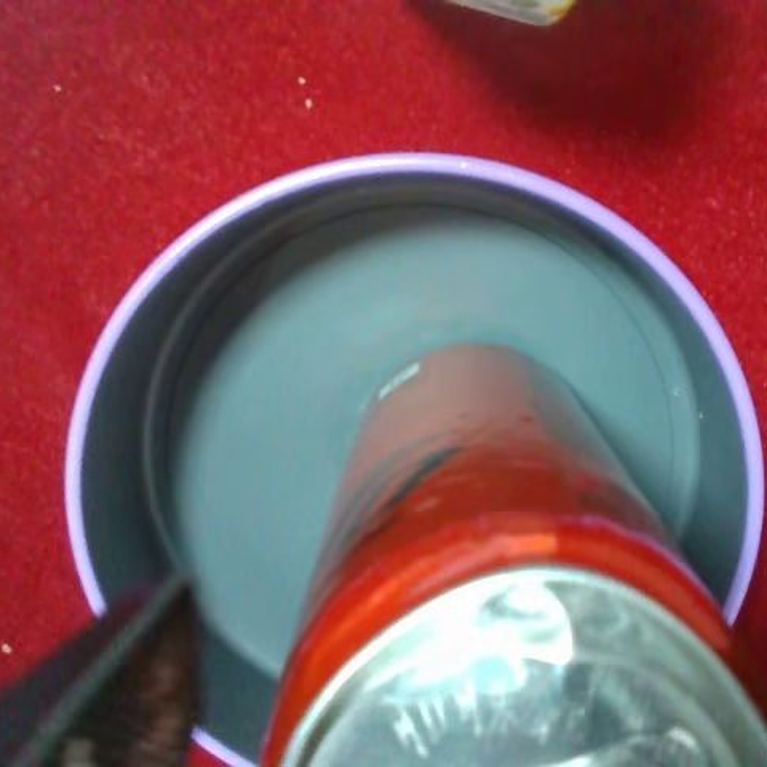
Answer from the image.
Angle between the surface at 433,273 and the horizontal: 3 deg
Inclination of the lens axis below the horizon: 77 deg
